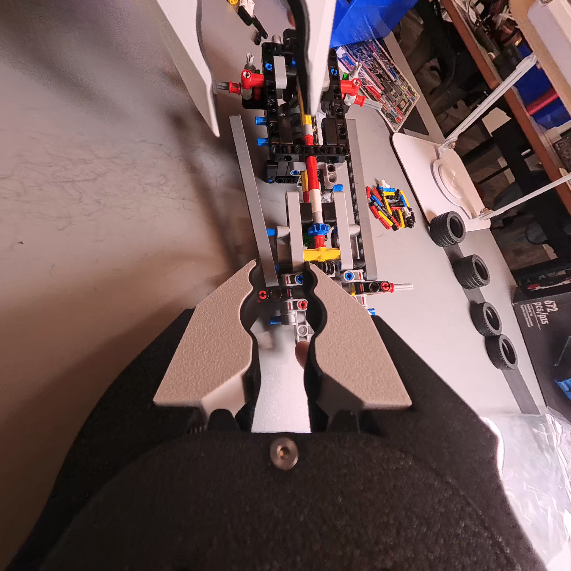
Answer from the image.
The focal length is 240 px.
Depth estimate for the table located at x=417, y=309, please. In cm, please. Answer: 25.6
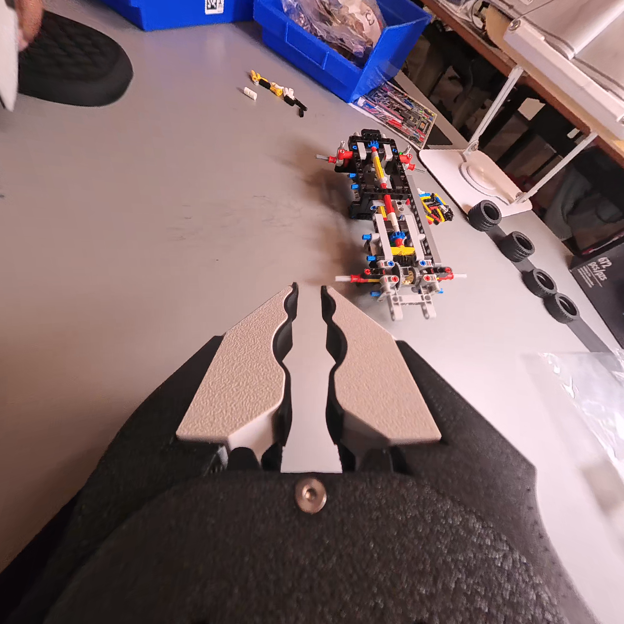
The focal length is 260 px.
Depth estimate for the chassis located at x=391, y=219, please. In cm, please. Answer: 24.2
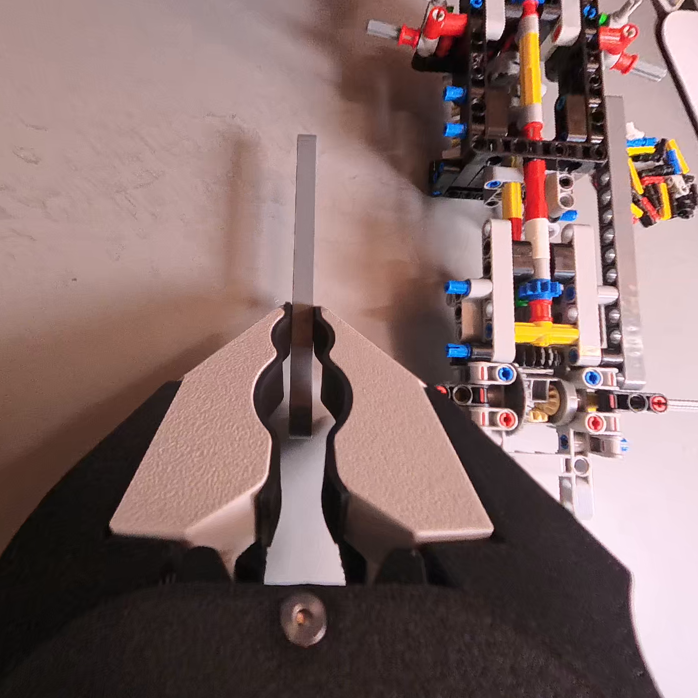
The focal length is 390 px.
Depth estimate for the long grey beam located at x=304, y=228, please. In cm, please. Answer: 14.5
